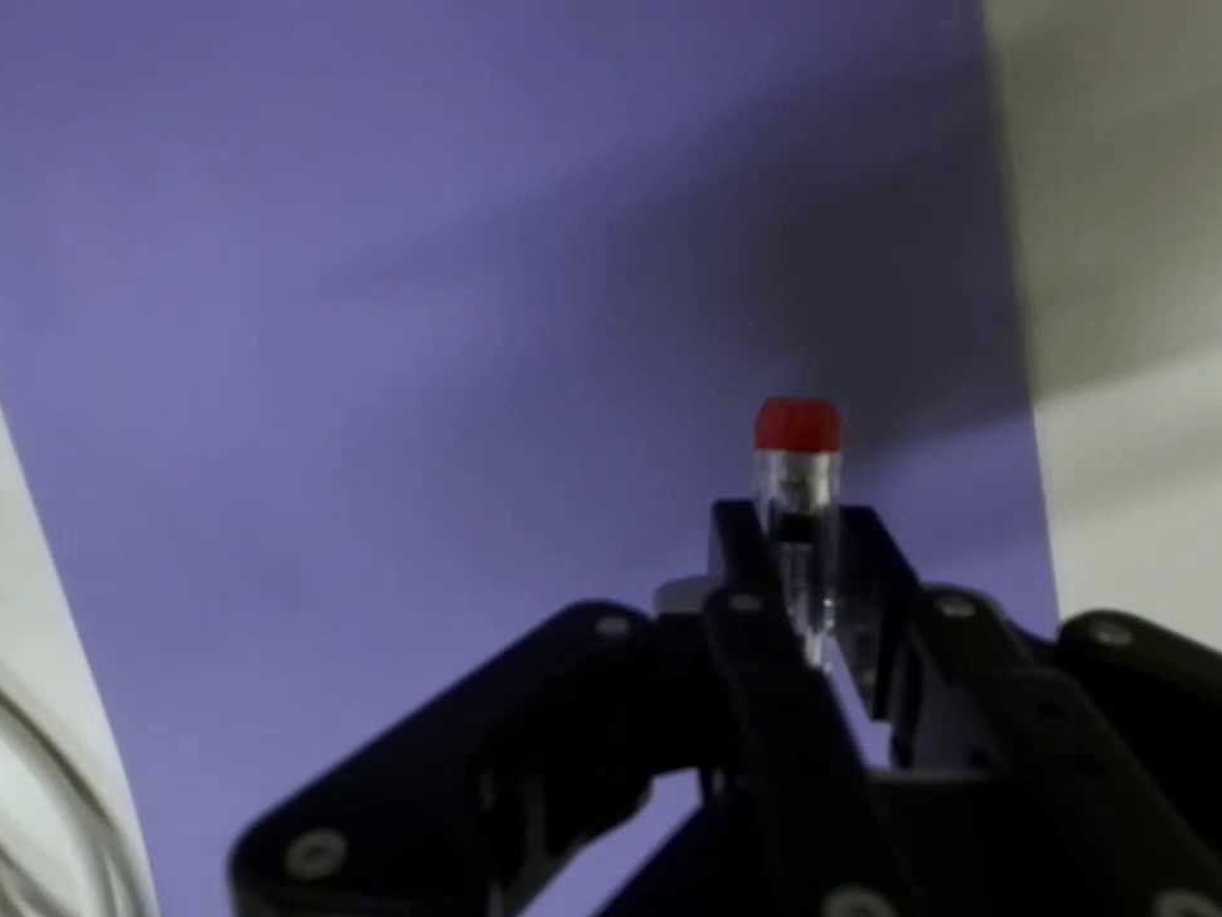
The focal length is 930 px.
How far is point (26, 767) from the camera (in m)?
0.271
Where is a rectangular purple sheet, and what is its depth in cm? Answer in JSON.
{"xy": [421, 381], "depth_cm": 24.1}
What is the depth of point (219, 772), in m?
0.269
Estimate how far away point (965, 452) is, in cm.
23.8
